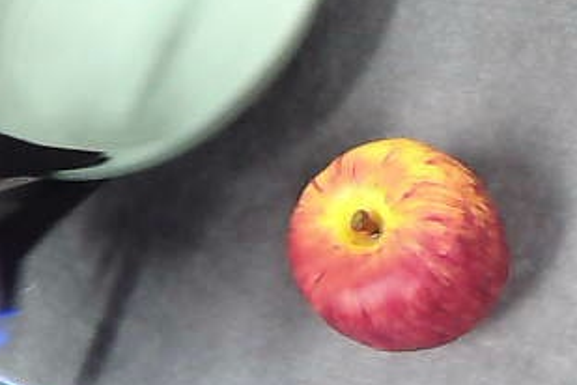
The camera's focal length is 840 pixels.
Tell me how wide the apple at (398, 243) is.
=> Looks like 6.9 centimetres.
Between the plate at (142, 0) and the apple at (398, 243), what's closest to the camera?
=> The apple is in front.
